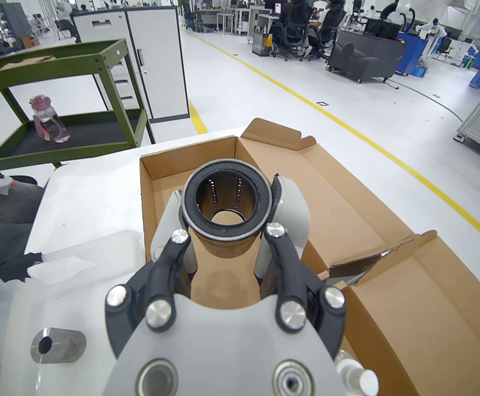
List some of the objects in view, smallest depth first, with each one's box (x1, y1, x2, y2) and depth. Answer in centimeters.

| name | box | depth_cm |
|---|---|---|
| open cardboard box | [140, 118, 480, 396] | 20.5 |
| pink water bottle | [29, 95, 70, 143] | 79.1 |
| white metal cabinet | [74, 11, 139, 75] | 125.5 |
| white metal cabinet | [127, 9, 188, 119] | 139.8 |
| white metal cabinet | [94, 74, 152, 118] | 157.1 |
| black office chair | [348, 0, 368, 25] | 264.3 |
| blue cabinet | [396, 33, 428, 75] | 278.5 |
| black office chair | [307, 0, 346, 61] | 323.5 |
| black office chair | [272, 1, 313, 62] | 327.0 |
| black office chair | [182, 2, 195, 30] | 503.7 |

